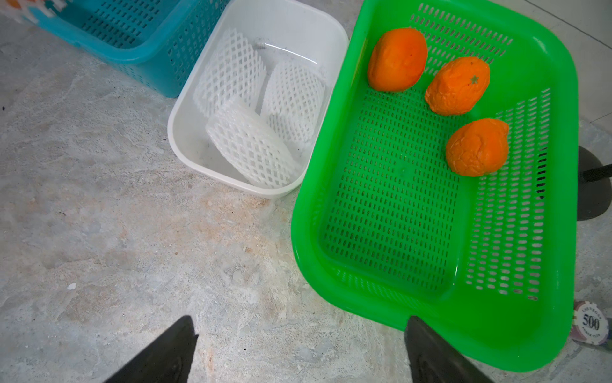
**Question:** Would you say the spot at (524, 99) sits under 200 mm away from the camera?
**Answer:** no

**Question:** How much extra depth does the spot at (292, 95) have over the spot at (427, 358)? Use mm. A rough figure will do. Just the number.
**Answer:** 200

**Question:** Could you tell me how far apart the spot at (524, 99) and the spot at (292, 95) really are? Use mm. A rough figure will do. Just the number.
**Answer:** 314

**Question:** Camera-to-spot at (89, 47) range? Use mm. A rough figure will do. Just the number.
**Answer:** 198

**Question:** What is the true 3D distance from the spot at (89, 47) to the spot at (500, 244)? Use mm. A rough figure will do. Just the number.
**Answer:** 474

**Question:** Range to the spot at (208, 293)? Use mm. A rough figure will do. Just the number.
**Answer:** 263

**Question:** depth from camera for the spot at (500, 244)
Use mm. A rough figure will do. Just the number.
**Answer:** 257

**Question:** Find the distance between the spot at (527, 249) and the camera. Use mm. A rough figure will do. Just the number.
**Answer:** 231

